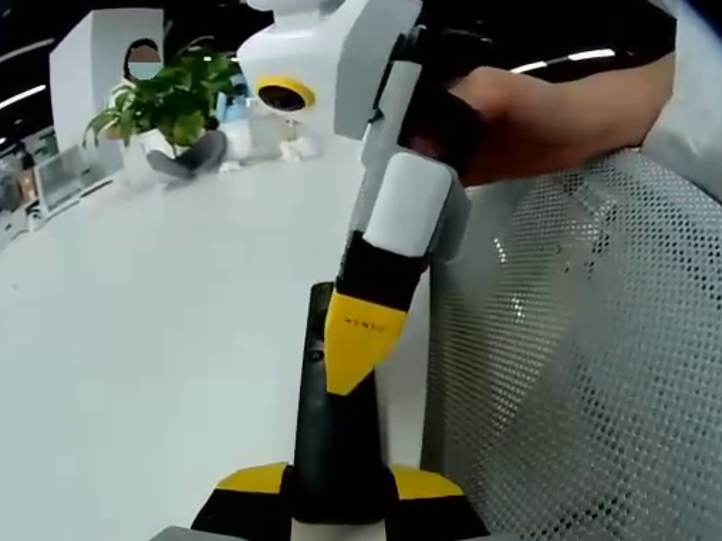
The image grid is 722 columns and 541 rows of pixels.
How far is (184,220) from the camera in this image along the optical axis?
336 millimetres

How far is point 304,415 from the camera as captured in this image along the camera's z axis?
0.12 meters

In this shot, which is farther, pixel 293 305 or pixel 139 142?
pixel 139 142

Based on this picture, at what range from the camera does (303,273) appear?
0.24 m

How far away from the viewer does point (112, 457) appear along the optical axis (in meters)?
0.09

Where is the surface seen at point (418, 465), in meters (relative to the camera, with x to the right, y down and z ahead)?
(0.028, 0.087, 0.114)

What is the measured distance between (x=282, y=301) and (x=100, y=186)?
0.91m

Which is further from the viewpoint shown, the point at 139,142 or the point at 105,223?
the point at 139,142

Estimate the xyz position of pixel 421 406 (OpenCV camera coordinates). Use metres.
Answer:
(0.032, 0.069, 0.141)

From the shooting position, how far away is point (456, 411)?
14.9 cm

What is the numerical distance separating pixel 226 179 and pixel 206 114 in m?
0.21

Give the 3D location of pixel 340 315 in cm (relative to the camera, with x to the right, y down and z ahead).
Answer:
(-0.7, 1.6, 10.4)

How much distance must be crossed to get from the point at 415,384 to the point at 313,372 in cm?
5.7

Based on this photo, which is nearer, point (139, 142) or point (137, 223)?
point (137, 223)

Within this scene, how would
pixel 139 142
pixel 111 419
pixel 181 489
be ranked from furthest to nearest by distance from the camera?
pixel 139 142 → pixel 111 419 → pixel 181 489

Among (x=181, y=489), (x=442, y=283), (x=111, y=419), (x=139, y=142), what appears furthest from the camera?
(x=139, y=142)

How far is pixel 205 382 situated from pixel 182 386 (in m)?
0.01

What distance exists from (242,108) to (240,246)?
16.86 inches

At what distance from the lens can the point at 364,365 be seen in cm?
11.1

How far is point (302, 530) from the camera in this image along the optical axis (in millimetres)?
86

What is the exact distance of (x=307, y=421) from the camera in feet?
0.39

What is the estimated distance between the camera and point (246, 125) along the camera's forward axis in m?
0.54

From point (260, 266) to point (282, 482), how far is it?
0.19 meters
